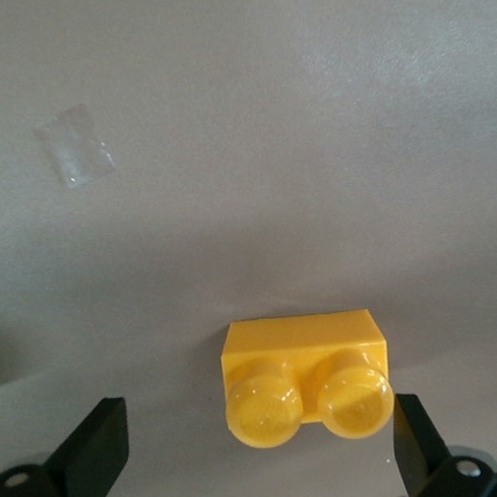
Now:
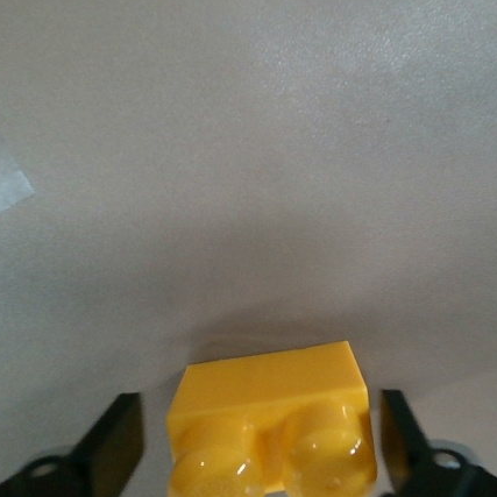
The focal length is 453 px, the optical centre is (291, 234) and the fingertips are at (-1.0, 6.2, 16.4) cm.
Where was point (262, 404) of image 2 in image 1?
[299, 349]
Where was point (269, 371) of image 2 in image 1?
[302, 328]
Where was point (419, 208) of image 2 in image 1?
[434, 201]
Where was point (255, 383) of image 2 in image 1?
[291, 335]
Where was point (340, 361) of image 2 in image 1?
[362, 322]
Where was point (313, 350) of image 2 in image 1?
[338, 315]
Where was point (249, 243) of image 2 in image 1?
[290, 222]
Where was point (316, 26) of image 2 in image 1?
[357, 44]
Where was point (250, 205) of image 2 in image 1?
[294, 189]
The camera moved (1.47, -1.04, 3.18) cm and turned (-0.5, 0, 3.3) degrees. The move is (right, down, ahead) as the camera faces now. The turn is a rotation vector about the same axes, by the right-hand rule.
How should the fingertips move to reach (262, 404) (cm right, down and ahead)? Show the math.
In image 1: (299, 349)
Lens distortion: small
Corrected for the turn = (299, 349) rotated by (0.5, 0, -3.3) degrees = (305, 344)
Parallax in y = 344 − 404 = -60 px
Pixels from centre = 344 − 234 = 110 px
Depth = (focal length × move down − pixels from centre × move ahead) / parallax = (453 × (-1.04) − 110 × 3.18) / (-60) = (-471.12 − 349.8) / (-60) = -820.92 / (-60) = 13.7 cm
Right of the camera = (x − centre x) × depth / focal length = (262 − 291) × 13.7 / 453 = -0.9 cm
Down from the camera = (y − centre y) × depth / focal length = (404 − 234) × 13.7 / 453 = 5.1 cm
From the fingertips = (right, down, depth) − fingertips = (-0.9, 5.1, 13.7) − (-1.0, 6.2, 16.4) = (0.1, -1.1, -2.7) cm
Between the fingers? maybe
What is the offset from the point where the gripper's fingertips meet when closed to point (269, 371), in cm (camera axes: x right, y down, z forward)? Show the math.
In image 1: (302, 328)
Lens distortion: small
Corrected for the turn = (302, 328) rotated by (0.5, 0, -3.3) degrees = (307, 323)
Parallax in y = 323 − 371 = -48 px
Pixels from centre = 323 − 234 = 89 px
Depth = (focal length × move down − pixels from centre × move ahead) / parallax = (453 × (-1.04) − 89 × 3.18) / (-48) = (-471.12 − 283.02) / (-48) = -754.14 / (-48) = 15.7 cm
Right of the camera = (x − centre x) × depth / focal length = (269 − 291) × 15.7 / 453 = -0.8 cm
Down from the camera = (y − centre y) × depth / focal length = (371 − 234) × 15.7 / 453 = 4.7 cm
From the fingertips = (right, down, depth) − fingertips = (-0.8, 4.7, 15.7) − (-1.0, 6.2, 16.4) = (0.2, -1.5, -0.7) cm
Between the fingers? maybe
